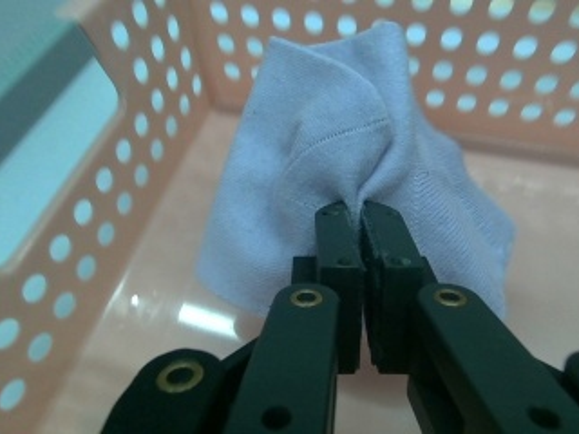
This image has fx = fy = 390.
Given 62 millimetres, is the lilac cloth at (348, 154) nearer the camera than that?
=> No.
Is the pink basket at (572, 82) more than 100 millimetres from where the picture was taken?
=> Yes.
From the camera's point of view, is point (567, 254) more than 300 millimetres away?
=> No.
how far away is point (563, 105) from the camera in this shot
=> 167 millimetres.
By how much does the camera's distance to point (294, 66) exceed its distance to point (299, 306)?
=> 47 millimetres.
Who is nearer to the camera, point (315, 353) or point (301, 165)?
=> Point (315, 353).
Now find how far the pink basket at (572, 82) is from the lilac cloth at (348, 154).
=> 127 millimetres.
